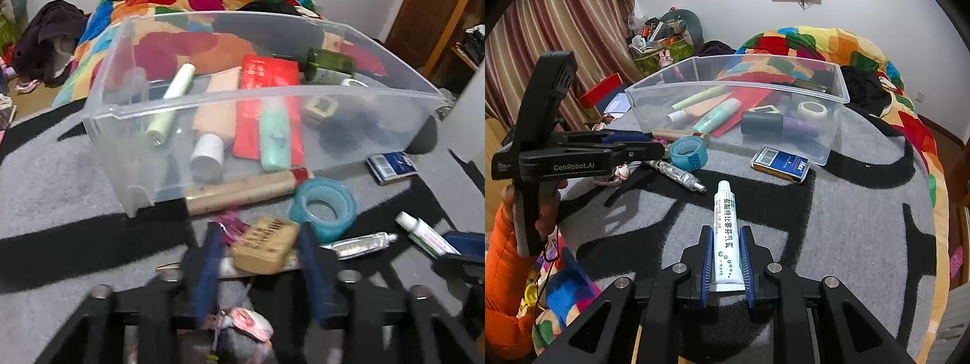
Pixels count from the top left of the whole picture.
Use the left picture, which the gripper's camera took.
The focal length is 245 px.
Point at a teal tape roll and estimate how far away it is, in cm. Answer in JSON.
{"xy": [322, 210], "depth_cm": 15.6}
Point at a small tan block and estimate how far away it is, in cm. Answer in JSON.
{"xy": [265, 249], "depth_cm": 10.6}
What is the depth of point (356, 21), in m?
1.90
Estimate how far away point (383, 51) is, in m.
0.22
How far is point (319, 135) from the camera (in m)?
0.15
